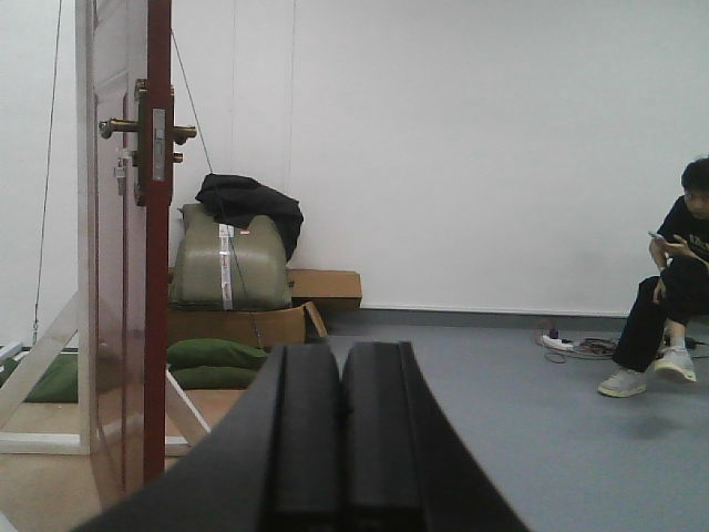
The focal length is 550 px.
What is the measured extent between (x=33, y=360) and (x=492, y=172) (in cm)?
262.2

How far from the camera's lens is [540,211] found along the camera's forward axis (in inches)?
135.61

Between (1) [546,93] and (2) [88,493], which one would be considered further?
(1) [546,93]

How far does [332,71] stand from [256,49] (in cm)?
45.4

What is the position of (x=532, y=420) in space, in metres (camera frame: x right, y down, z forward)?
(0.787, 0.741, 2.283)

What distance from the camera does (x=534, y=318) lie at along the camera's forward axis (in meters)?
3.545

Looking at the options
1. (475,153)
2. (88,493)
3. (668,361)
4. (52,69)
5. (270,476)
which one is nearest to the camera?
(270,476)

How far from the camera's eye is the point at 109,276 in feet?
4.499

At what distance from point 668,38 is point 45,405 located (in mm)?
3803

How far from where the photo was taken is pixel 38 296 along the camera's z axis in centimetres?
301.7

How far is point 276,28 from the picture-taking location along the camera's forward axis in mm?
3156

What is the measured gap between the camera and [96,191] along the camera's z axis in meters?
1.579

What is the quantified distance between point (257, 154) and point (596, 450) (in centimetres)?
228.7

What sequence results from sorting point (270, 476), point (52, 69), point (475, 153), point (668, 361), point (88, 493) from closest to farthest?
point (270, 476) < point (88, 493) < point (668, 361) < point (52, 69) < point (475, 153)

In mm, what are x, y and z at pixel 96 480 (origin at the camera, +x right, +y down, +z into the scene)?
(-713, 697, 1613)

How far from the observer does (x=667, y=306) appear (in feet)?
7.909

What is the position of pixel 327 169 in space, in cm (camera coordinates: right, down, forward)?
(-8.7, -43.6, 330.8)

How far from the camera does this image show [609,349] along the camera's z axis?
10.600 feet

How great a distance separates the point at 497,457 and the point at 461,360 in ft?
3.164

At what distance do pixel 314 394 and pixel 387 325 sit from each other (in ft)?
11.248

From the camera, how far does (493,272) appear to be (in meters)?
3.489

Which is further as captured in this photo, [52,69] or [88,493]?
[52,69]

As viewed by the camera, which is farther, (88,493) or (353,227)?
(353,227)
